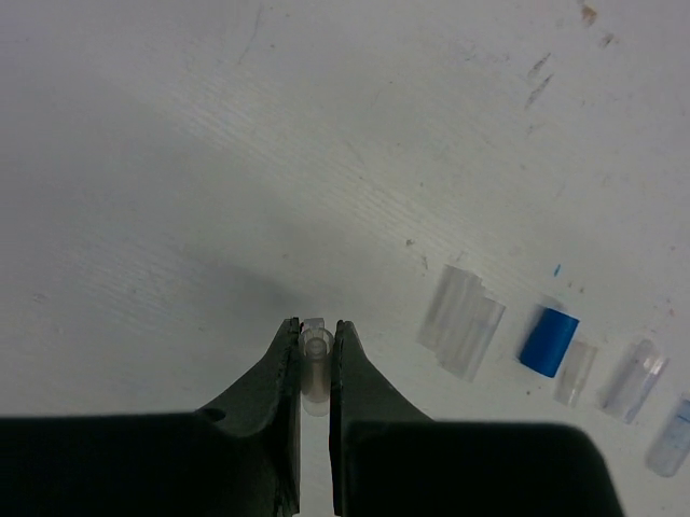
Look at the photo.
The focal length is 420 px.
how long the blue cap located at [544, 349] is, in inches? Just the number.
1.2
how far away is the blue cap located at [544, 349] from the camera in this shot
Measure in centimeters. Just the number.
19.8
